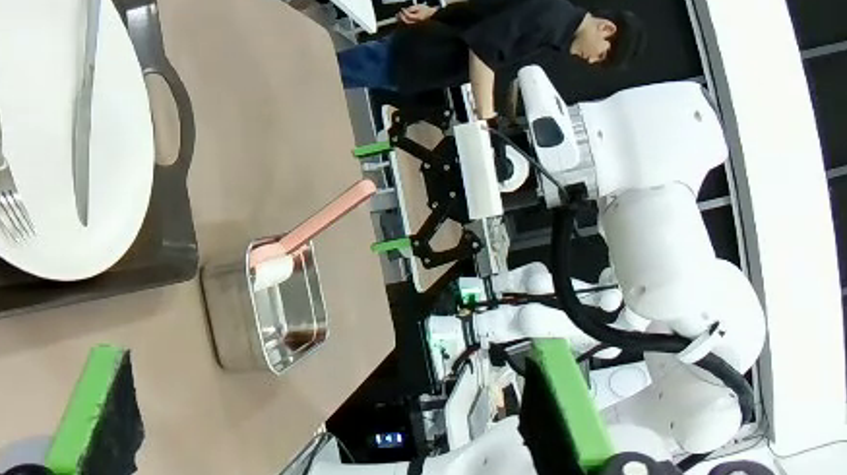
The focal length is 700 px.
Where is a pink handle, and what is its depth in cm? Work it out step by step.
Position in the image: (365, 187)
Opposite edges: (283, 248), (373, 183)
Size in pixels = √((373 − 283)² + (248 − 183)²) = 111 px
True size ≈ 10.6 cm
Depth = focal length × true size ÷ size in pixels = 700 × 10.6 ÷ 111 = 66.8 cm
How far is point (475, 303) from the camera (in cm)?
237.8
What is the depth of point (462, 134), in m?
0.539
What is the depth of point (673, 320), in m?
0.584
